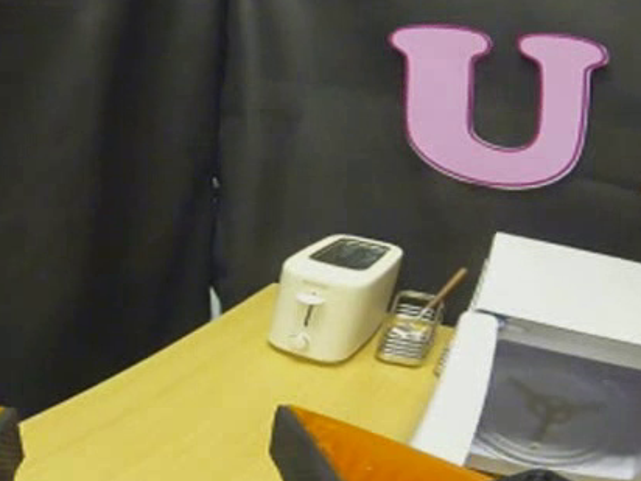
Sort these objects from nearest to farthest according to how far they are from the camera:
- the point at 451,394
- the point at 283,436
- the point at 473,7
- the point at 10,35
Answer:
the point at 283,436 < the point at 451,394 < the point at 10,35 < the point at 473,7

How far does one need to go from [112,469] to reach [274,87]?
676mm

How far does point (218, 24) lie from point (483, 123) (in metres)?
0.466

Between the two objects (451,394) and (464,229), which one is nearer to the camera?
(451,394)

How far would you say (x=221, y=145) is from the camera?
0.848m

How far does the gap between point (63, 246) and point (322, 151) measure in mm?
444

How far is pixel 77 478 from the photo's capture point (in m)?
0.381

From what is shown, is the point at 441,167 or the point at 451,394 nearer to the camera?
the point at 451,394

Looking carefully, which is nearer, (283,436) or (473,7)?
(283,436)

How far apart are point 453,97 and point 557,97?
16.3cm

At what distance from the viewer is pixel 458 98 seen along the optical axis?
0.700m

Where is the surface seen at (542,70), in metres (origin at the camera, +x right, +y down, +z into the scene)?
(0.339, -0.258, 0.629)

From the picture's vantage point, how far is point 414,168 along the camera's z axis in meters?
0.761

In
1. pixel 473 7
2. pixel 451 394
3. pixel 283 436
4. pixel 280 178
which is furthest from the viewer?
pixel 280 178

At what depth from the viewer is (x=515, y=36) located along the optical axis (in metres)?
0.636

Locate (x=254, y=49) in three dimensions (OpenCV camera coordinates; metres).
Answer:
(-0.092, -0.361, 0.773)

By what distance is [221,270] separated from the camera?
0.939 metres

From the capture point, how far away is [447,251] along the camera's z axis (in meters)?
0.774

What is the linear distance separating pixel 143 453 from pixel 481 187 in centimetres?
60.4

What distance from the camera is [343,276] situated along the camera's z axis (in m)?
0.634

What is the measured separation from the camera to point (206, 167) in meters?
0.846

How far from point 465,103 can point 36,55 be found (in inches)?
23.98

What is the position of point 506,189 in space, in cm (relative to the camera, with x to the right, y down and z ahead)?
(28.4, -8.1, 70.8)
